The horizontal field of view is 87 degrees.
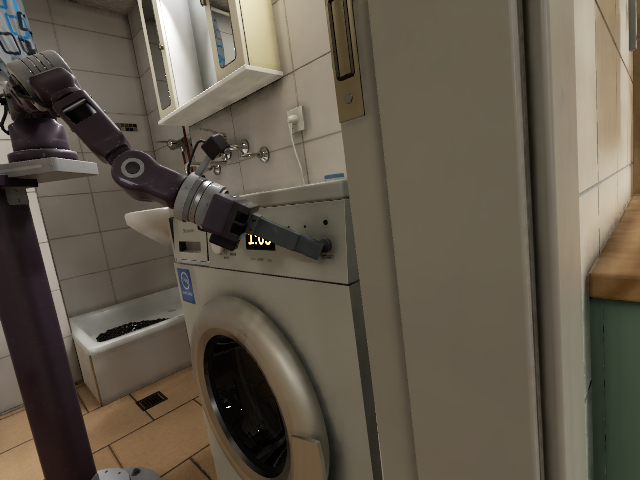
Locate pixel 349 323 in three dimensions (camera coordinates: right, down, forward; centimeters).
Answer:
(4.2, 12.0, 48.9)

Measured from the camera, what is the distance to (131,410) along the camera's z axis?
1.498 m

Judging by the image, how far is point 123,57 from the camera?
2.289 metres

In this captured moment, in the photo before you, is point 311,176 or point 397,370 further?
point 311,176

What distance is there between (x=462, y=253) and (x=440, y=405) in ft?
0.367

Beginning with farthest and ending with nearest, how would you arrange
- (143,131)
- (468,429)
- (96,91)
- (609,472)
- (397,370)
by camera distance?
(143,131), (96,91), (609,472), (397,370), (468,429)

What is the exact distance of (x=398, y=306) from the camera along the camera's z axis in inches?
10.16

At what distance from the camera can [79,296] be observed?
2.121 metres

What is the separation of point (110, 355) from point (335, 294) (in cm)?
154.2

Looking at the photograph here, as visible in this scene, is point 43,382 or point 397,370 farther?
point 43,382

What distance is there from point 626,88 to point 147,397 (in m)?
1.986

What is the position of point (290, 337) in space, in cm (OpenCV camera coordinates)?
(-5.1, 17.0, 59.2)

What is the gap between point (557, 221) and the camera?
183 millimetres

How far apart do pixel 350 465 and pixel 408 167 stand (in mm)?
525

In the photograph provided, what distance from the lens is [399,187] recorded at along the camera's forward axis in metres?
0.226

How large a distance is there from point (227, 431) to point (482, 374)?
0.757 m

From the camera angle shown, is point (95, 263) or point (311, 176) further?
point (95, 263)

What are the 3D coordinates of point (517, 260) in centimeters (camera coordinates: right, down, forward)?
(10.7, 1.1, 18.5)

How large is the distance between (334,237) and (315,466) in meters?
0.370

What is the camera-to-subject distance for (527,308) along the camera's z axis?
18.7 cm

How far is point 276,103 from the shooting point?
1.324m

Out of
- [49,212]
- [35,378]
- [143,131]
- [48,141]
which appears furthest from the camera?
[143,131]

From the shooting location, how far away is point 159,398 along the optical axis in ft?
5.248
